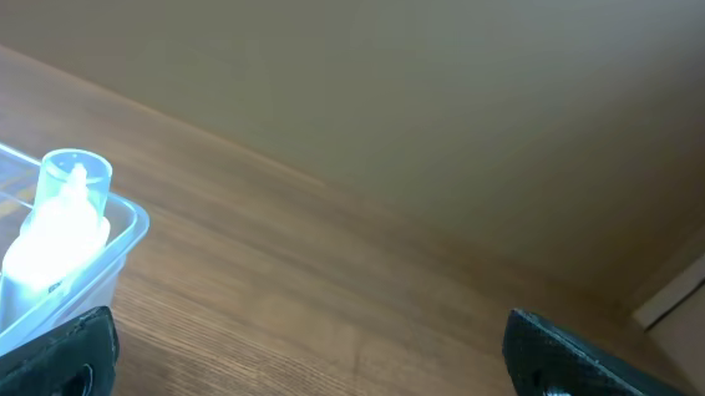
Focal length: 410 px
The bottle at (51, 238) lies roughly 6.3 in from the fingertips.
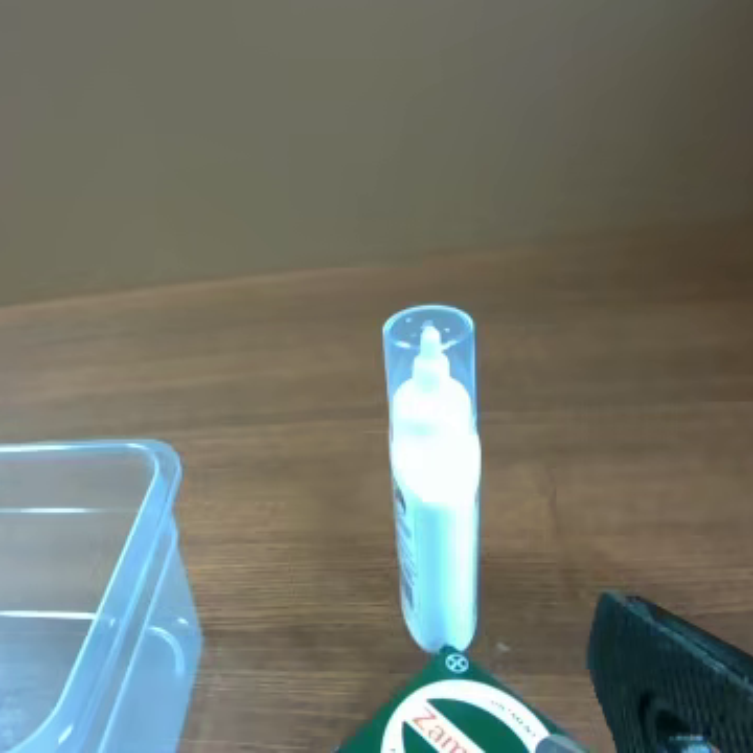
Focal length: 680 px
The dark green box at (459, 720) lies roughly 6.3 in from the fingertips.
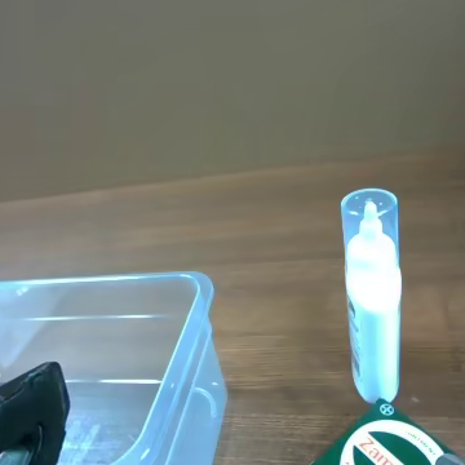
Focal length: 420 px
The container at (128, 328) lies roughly 9.1 in from the fingertips.
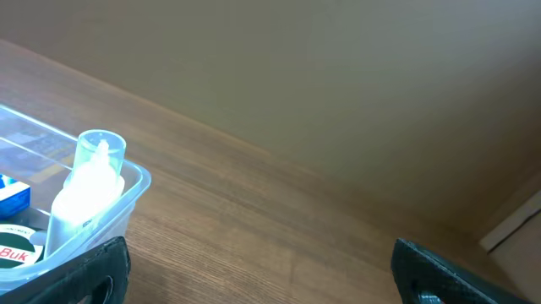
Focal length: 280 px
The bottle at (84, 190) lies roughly 6.3 in from the fingertips.
